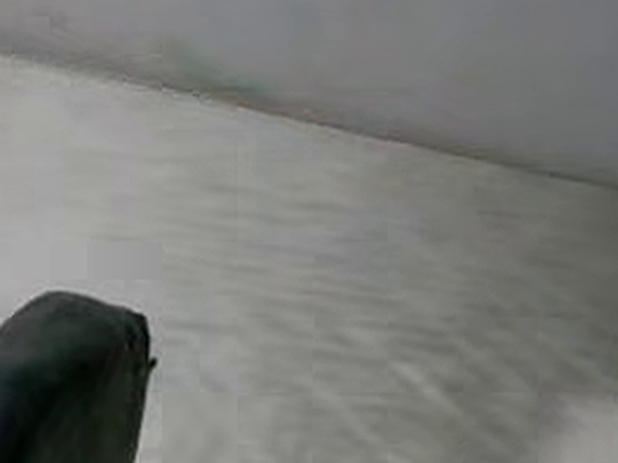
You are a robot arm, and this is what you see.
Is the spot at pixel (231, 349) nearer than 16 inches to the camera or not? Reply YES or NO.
NO
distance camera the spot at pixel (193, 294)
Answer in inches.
About 35.8 inches from the camera.
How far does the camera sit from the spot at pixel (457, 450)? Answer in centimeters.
Roughly 76.4 centimeters.
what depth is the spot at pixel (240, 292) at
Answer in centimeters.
92.8 centimeters or so.
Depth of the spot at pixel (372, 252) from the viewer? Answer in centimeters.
That's 104.5 centimeters.
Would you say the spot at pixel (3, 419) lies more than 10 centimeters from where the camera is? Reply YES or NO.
NO
